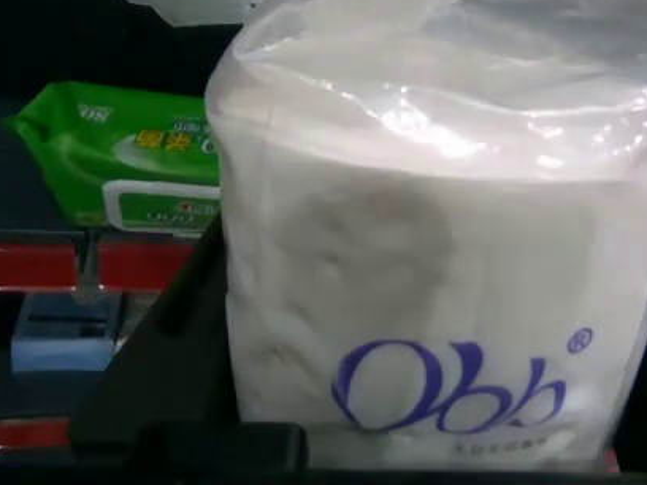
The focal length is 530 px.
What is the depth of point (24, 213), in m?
0.392
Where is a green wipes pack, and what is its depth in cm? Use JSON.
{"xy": [119, 145], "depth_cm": 32.7}
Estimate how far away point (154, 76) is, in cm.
55.4
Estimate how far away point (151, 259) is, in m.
0.403
